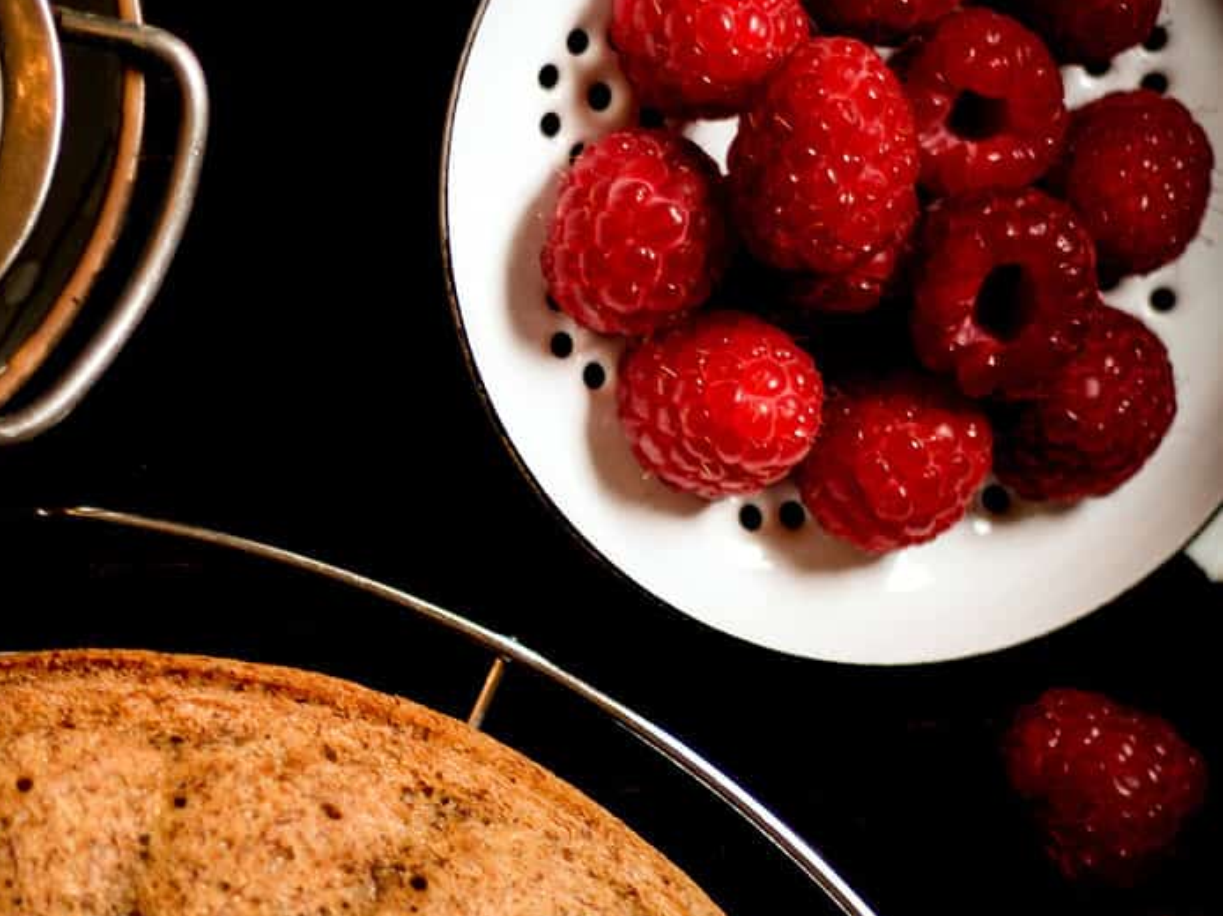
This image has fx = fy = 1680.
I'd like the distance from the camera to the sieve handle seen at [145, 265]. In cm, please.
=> approx. 16.9 cm
